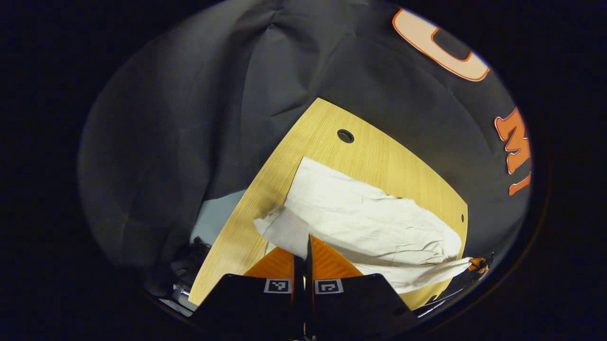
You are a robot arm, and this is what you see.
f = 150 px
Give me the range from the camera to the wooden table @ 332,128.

about 0.335 meters

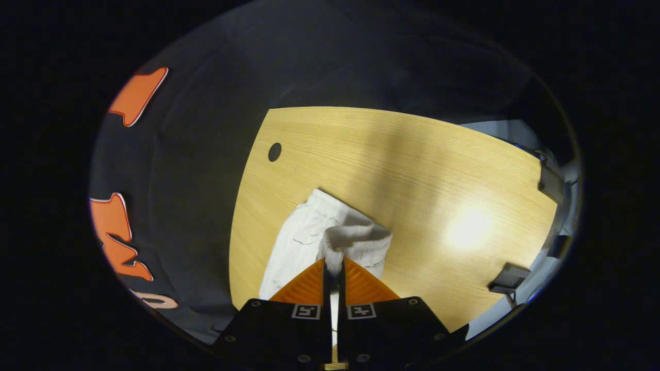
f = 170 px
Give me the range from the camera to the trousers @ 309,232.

about 0.295 meters

